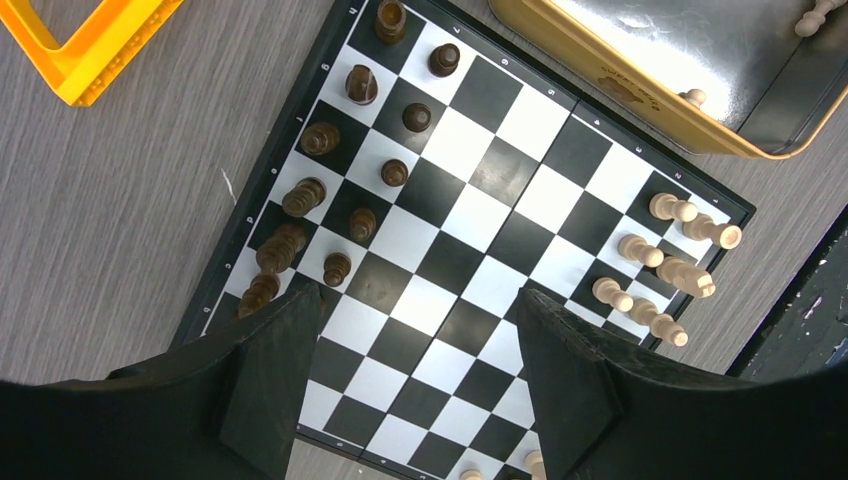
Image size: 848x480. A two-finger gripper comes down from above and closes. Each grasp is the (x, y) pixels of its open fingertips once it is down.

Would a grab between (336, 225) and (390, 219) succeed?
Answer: Yes

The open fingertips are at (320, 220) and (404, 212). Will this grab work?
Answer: No

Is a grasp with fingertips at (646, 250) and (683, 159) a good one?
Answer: No

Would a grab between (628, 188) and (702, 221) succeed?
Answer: No

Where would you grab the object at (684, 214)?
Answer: [[643, 226], [686, 183]]

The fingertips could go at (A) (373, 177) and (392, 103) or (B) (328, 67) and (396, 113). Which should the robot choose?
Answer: B

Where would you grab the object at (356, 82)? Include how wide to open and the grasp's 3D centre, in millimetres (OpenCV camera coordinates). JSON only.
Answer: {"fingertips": [[332, 85], [397, 93]], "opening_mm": 34, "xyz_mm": [-31, -80, 227]}

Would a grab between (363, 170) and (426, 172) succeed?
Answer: Yes

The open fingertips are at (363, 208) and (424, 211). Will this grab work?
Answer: No

